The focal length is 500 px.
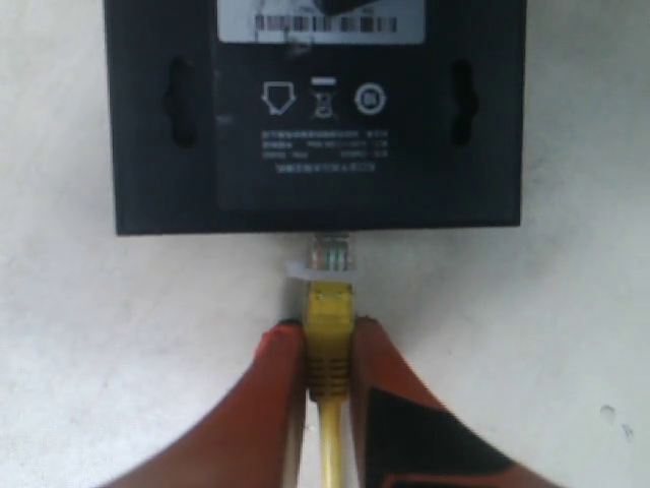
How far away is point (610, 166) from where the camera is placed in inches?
5.20

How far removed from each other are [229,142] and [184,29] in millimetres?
21

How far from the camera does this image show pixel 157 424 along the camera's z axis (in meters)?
0.125

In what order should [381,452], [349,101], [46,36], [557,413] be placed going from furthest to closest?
[557,413] → [46,36] → [349,101] → [381,452]

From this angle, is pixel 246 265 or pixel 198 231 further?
pixel 246 265

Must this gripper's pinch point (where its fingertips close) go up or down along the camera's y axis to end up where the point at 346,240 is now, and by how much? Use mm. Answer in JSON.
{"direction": "up", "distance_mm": 27}

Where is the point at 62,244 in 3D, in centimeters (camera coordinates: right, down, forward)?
(-6.2, 0.6, 11.9)

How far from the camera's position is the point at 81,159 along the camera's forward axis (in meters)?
0.118

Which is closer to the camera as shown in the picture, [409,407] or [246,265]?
[409,407]

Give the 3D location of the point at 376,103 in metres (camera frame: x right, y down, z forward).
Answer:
(0.010, -0.022, 0.095)

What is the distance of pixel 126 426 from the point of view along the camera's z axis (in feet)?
0.409

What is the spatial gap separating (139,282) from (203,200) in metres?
0.039

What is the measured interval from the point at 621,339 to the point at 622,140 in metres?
0.053

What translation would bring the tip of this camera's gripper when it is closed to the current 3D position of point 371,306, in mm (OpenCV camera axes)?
(11, -10, 9)

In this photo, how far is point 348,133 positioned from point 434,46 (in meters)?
0.023

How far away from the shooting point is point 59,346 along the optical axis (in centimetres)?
12.1

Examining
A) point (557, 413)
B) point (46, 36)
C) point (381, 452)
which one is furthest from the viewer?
point (557, 413)

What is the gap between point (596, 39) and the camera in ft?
0.422

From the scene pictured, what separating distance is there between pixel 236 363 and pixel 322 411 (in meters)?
0.026

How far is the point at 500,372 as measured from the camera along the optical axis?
134mm

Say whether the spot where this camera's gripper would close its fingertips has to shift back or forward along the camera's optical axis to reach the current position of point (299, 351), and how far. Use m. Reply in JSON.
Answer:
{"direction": "back", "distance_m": 0.021}

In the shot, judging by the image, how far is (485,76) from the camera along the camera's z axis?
9.7 centimetres

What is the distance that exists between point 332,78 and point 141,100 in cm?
3.5

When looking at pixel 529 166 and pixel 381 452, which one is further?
pixel 529 166

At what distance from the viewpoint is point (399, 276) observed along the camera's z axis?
12.9cm

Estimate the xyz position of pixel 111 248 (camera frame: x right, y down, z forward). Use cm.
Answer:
(-5.1, 0.7, 12.1)

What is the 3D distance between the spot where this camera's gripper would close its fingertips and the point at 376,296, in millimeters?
19
